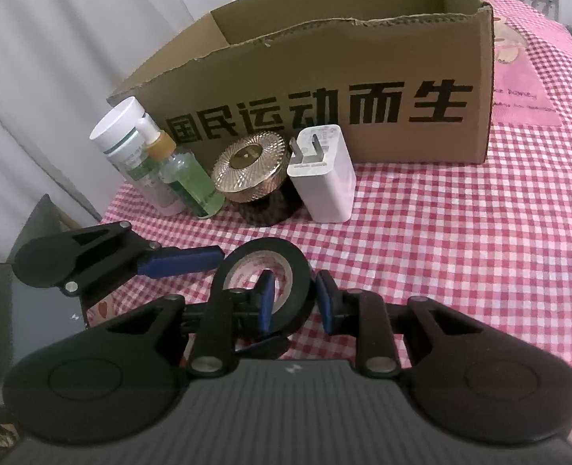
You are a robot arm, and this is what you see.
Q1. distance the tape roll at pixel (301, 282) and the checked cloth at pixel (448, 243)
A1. I'd say 8.7 cm.

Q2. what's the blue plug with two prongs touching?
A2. The plug with two prongs is white, not blue, and it's next to the jar with the metallic lid.

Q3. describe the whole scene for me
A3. A black gripper is reaching over a table covered in a red and white checked cloth, with a black ring between its jaws. Behind it are two small bottles, a jar with a metallic lid and a white two-pronged plug. An open cardboard box with black Chinese characters on its side stands at the back.

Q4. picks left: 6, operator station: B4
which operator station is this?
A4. It's operator station B4.

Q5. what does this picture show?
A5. A black gripper at a black ring on a checked tablecloth, with small bottles, a jar, a plug and a cardboard box behind it.

